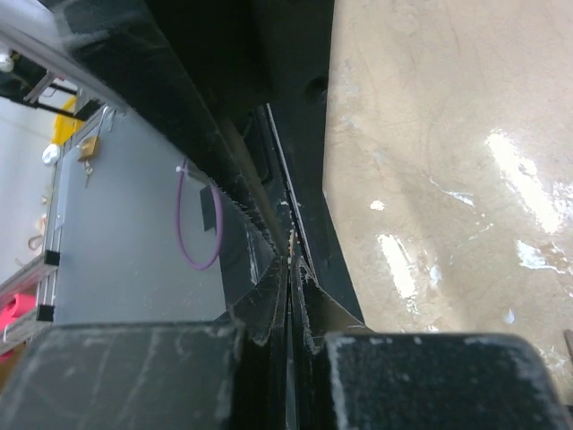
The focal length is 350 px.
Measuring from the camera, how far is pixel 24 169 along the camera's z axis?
2.46 m

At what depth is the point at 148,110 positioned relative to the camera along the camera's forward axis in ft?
0.31

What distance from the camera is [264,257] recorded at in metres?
0.39

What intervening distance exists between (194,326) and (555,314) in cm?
28.5

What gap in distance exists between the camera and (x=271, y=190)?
1.381 feet

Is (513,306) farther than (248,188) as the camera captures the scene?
Yes

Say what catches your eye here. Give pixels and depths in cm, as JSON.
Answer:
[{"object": "small brass padlock", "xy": [87, 148], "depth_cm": 72.8}]

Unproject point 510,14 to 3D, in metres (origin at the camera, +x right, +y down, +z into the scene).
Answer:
(0.202, -0.191, 0.323)

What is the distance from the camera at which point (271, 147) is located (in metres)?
0.44

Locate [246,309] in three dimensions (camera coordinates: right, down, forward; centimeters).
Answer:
(-1.2, 2.2, 8.8)

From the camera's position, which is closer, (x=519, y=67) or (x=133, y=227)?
(x=519, y=67)

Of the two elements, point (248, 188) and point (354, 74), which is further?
point (354, 74)

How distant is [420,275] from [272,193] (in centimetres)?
19.5

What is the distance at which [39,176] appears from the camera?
2533mm

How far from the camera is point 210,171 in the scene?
0.387ft

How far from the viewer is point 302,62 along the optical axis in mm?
105

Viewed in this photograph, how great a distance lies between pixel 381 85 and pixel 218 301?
0.30 metres

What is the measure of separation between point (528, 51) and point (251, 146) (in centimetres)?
30.6
